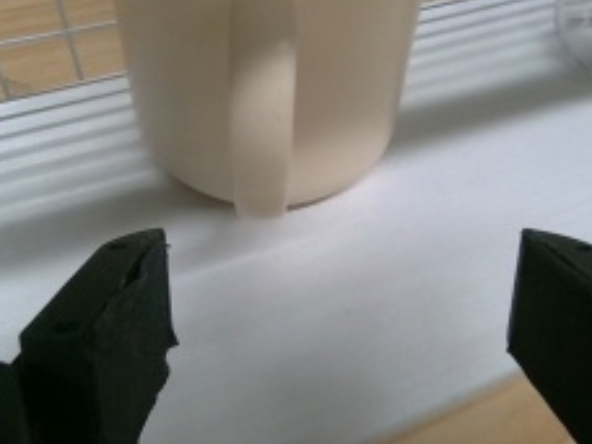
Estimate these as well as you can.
Distance, the point at (588, 414) to the cream mug at (266, 58)? (in centimeters)
Answer:
7.6 cm
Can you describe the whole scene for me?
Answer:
A cream mug with its handle facing the camera sits on a white surface, casting soft shadows. Dark gripper fingers reach in from the left and right edges. Behind the mug there is a wire grid, with a wood-coloured surface beyond it, and part of a clear object shows at the upper right.
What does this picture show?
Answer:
It shows a cream mug on a white surface, seen between the two dark fingers of a gripper.
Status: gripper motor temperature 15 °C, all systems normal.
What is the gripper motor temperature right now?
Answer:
The gripper motor temperature is 15 °C.
